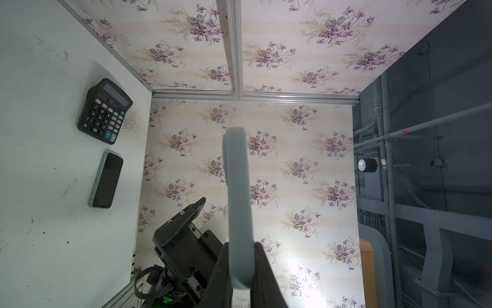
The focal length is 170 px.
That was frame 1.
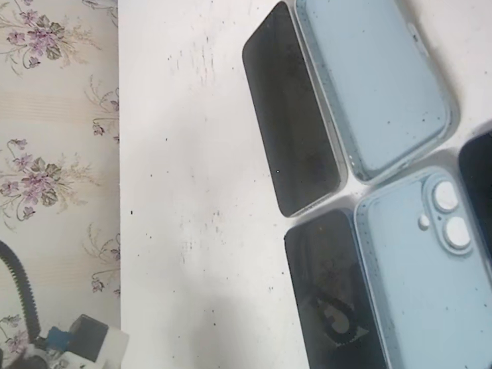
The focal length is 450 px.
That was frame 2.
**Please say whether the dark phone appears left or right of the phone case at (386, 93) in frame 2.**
Left.

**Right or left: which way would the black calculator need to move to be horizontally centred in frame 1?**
Right.

